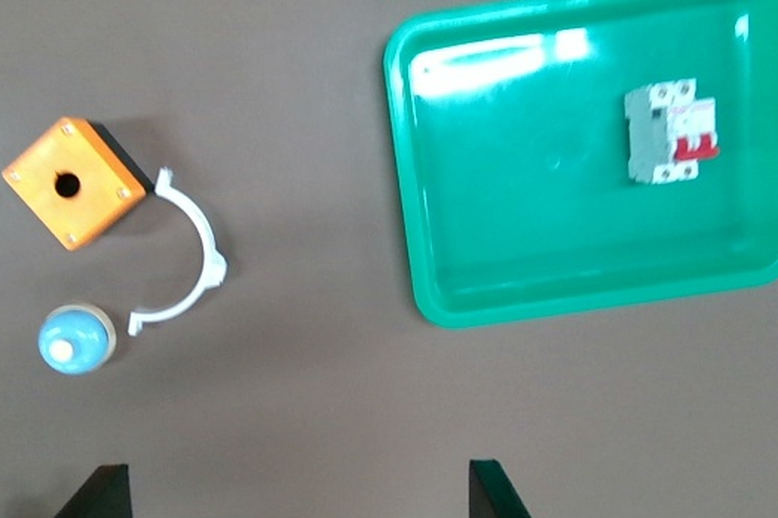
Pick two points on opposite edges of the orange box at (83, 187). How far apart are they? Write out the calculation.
Actual size ≈ 8.3 cm
Endpoints: (40, 138), (114, 222)
Apparent size = √((114 − 40)² + (222 − 138)²) = 112 px
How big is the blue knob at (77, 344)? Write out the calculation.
Actual size ≈ 6.2 cm
Endpoints: (77, 305), (77, 374)
Apparent size = 374 − 305 = 69 px
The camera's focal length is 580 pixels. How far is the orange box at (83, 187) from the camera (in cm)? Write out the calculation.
Depth = focal length × actual size ÷ apparent size = 580 × 8.3 ÷ 112 = 43.0 cm
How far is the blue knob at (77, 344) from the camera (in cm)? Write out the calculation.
Depth = focal length × actual size ÷ apparent size = 580 × 6.2 ÷ 69 = 52.1 cm
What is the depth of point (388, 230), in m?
0.515
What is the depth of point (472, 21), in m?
0.457
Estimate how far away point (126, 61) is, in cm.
48.7
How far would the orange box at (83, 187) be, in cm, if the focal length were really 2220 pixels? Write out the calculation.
Depth = focal length × actual size ÷ apparent size = 2220 × 8.3 ÷ 112 = 164.5 cm
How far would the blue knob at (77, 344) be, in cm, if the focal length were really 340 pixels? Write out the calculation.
Depth = focal length × actual size ÷ apparent size = 340 × 6.2 ÷ 69 = 30.6 cm
